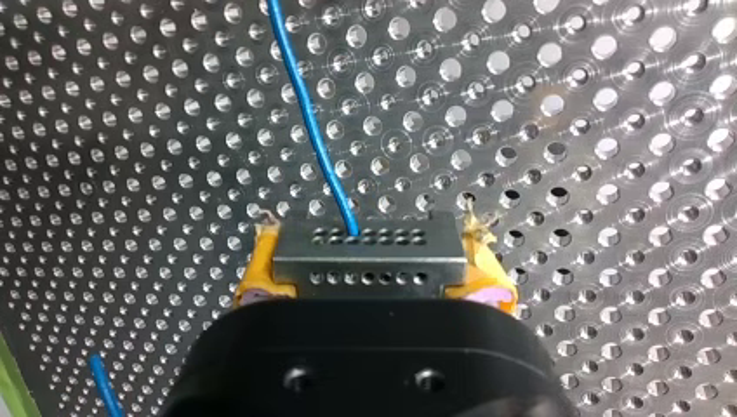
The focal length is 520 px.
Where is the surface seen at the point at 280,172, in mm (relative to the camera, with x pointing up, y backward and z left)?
(22, -280, 46)

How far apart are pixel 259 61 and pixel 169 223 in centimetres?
12.4

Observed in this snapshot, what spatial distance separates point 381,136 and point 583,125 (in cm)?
8.9

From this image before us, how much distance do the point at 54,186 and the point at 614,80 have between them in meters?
0.333

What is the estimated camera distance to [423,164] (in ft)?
0.812

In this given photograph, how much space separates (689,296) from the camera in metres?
0.228

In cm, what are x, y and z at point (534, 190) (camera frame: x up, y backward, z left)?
(1.1, -23.3, -7.5)

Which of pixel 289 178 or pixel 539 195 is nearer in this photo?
pixel 539 195

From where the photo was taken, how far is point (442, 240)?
0.122m

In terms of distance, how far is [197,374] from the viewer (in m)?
0.076

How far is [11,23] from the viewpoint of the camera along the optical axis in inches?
11.82

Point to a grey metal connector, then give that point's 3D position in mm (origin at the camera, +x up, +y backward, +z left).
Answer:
(371,252), at (-9, -118, -1)

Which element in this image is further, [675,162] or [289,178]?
[289,178]

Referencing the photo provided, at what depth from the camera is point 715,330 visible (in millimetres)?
230

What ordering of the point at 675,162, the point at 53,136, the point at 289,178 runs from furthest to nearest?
1. the point at 53,136
2. the point at 289,178
3. the point at 675,162

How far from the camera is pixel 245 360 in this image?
0.077 metres

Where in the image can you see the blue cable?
(308, 113)

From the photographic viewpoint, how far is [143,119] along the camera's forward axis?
294mm
